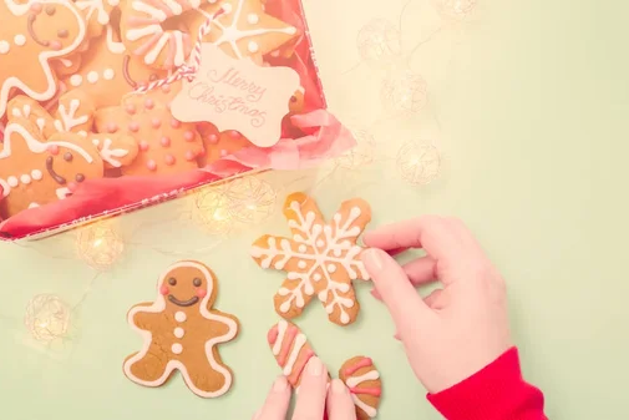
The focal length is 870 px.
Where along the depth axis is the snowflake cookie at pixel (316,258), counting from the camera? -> about 24.3 in
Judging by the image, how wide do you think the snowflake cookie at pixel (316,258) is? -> about 3.1 in
